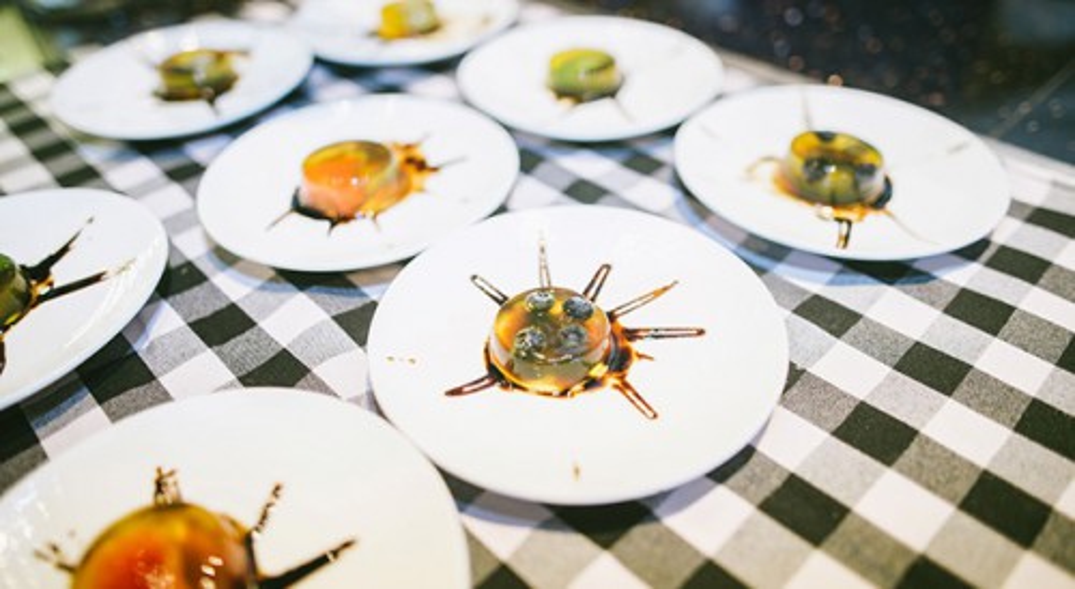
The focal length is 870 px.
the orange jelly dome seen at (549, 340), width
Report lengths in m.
0.058 m
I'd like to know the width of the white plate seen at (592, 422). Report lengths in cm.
20.4 cm
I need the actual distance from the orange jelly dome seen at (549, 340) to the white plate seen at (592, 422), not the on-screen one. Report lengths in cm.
4.5 cm
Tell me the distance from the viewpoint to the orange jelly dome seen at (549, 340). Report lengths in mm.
427 mm
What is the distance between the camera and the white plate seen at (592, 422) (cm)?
41.3 cm
